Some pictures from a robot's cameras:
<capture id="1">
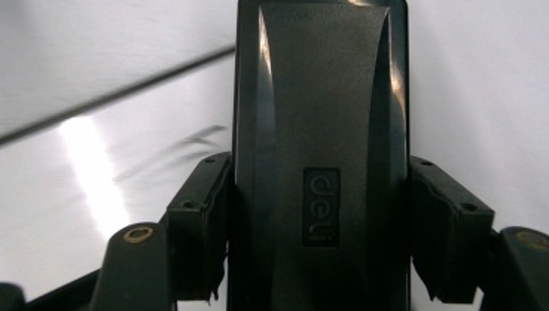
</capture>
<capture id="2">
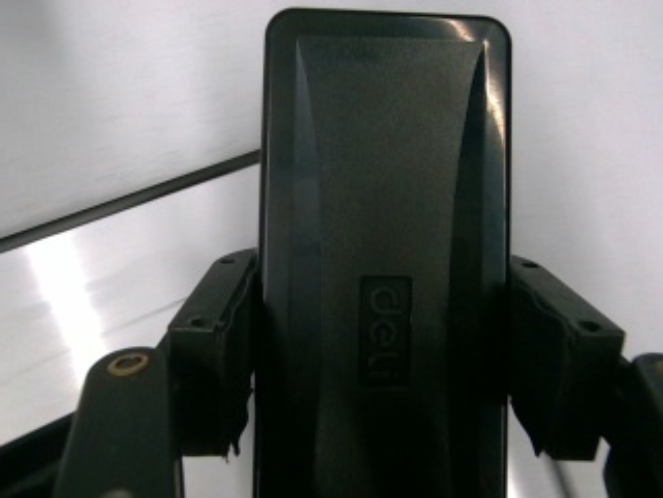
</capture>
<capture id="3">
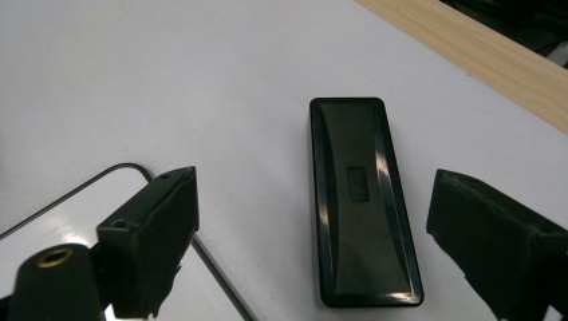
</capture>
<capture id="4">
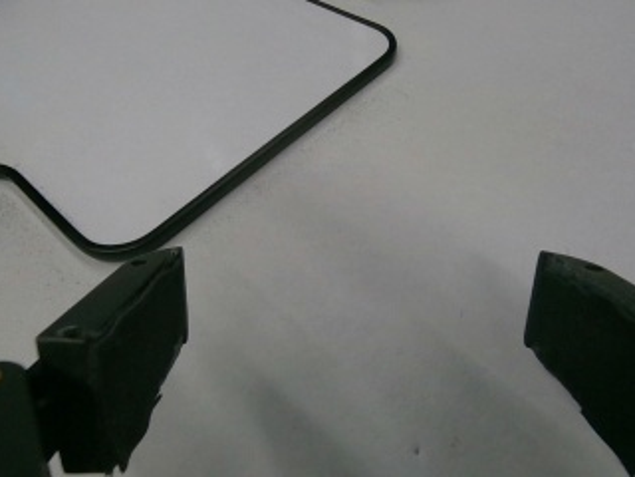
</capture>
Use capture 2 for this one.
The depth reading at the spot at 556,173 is 5.1 inches.
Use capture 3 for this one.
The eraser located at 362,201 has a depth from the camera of 6.2 inches.
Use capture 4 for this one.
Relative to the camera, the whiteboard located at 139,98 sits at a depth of 7.1 inches.
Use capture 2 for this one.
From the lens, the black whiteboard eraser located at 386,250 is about 3.0 inches away.
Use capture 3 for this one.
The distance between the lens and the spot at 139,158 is 8.0 inches.
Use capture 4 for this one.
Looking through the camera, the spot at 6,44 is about 8.3 inches away.
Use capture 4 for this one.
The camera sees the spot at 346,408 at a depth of 4.3 inches.
